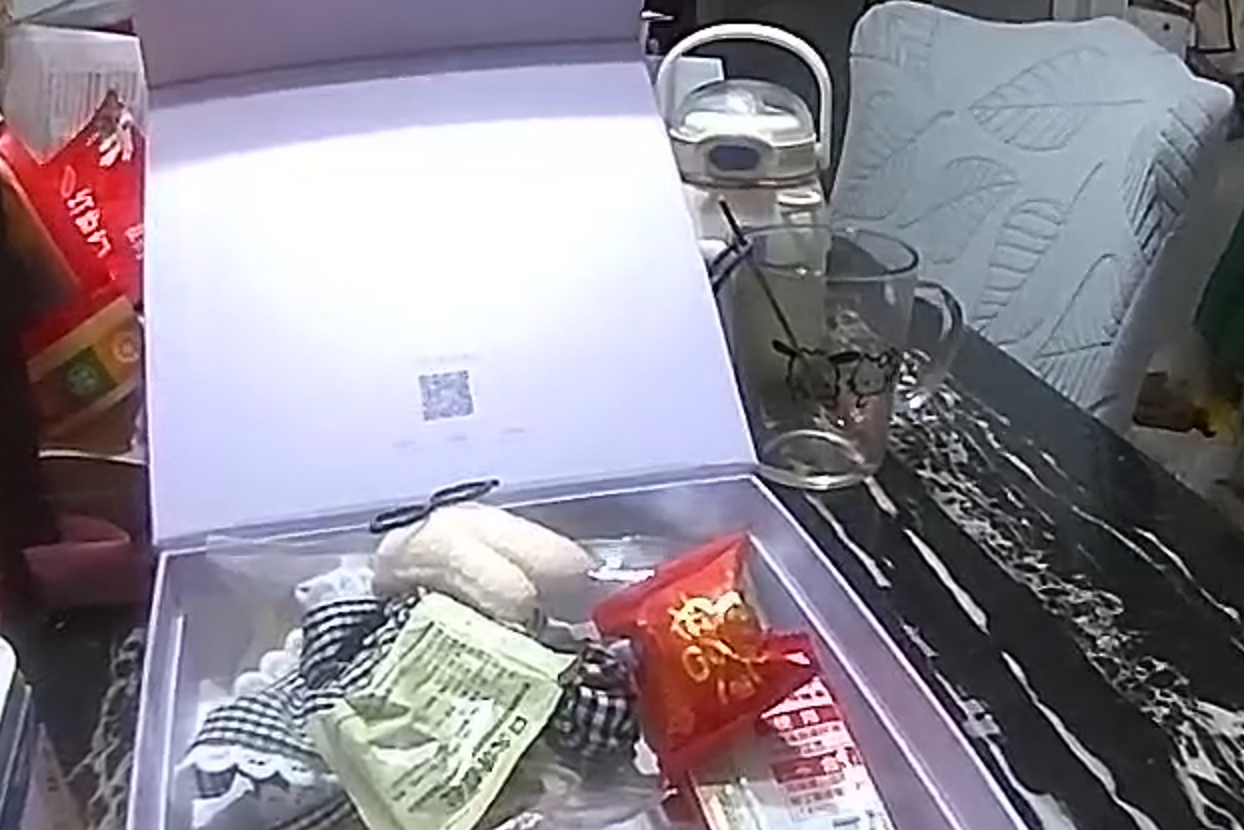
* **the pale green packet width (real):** 5cm
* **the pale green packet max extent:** 7cm
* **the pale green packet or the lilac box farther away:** The lilac box
